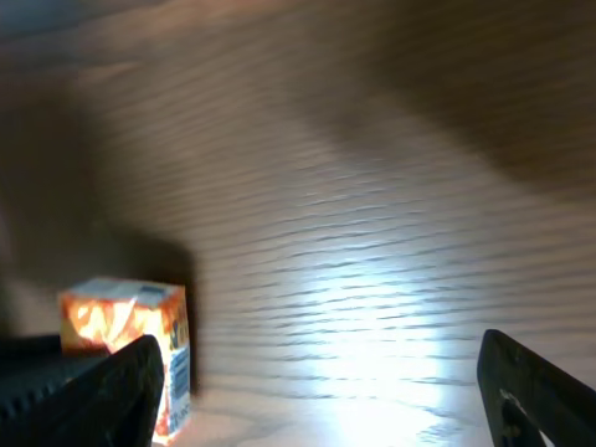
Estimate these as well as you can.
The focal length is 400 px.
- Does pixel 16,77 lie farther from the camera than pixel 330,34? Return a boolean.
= True
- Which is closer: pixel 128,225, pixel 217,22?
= pixel 217,22
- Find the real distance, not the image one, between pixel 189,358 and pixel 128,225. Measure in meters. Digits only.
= 0.074
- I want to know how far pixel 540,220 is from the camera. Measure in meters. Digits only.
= 0.140
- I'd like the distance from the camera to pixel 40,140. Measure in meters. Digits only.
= 0.210
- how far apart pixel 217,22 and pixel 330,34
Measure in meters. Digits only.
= 0.048
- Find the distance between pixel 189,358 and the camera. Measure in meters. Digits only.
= 0.208
